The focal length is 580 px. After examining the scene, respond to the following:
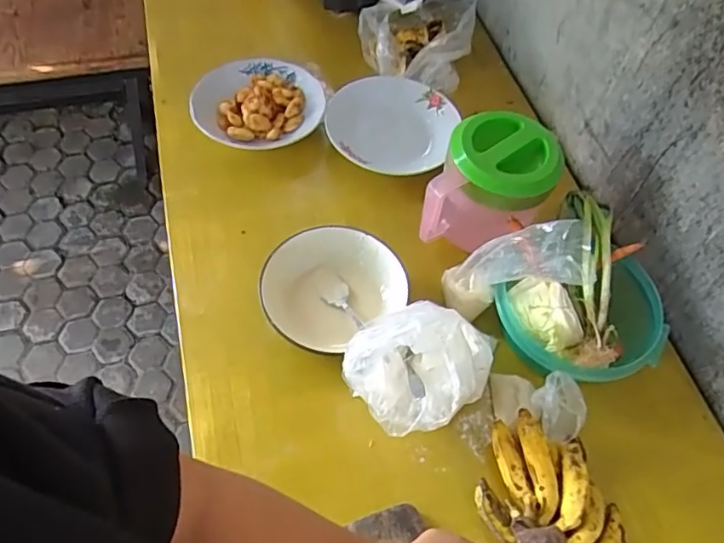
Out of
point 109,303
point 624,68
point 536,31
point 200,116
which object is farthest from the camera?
point 109,303

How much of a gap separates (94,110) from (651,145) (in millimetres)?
1755

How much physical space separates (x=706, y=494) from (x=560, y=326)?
0.824 ft

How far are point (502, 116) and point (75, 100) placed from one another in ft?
4.49

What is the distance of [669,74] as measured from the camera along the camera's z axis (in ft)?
2.23

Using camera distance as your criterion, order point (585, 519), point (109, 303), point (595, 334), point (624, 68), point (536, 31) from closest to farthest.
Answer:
point (585, 519) → point (595, 334) → point (624, 68) → point (536, 31) → point (109, 303)

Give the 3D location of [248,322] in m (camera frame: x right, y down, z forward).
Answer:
(-0.138, 0.063, 0.700)

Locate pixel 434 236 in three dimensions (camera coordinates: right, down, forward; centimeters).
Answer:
(9.7, -4.7, 76.6)

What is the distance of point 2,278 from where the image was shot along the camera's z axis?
1622 mm

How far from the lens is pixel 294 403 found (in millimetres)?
652

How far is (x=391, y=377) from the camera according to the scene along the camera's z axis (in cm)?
61.1

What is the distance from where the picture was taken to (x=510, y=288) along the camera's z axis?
0.69 meters

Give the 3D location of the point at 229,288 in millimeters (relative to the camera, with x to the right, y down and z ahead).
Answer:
(-169, 22, 736)

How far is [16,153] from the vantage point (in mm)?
1865

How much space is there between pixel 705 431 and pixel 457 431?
305 millimetres

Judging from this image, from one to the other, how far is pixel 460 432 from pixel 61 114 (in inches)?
71.33

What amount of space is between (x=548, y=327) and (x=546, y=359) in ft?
0.15

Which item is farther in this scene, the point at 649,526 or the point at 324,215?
the point at 324,215

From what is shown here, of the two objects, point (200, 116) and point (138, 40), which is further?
point (138, 40)

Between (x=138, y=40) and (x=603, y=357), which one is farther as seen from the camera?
(x=138, y=40)

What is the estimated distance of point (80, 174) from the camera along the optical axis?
5.965 feet

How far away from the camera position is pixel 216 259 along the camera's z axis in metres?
0.76

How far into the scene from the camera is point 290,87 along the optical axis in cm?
88.7
